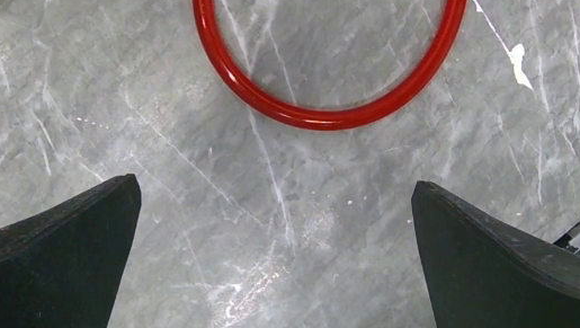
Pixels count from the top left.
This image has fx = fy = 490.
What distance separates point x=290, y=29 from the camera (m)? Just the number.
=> 0.310
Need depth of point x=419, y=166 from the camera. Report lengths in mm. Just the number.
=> 334
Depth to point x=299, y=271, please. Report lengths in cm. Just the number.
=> 33.5
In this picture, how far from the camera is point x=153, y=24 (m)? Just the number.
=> 0.300
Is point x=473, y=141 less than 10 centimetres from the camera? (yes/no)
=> no
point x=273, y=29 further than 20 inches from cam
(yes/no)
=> no
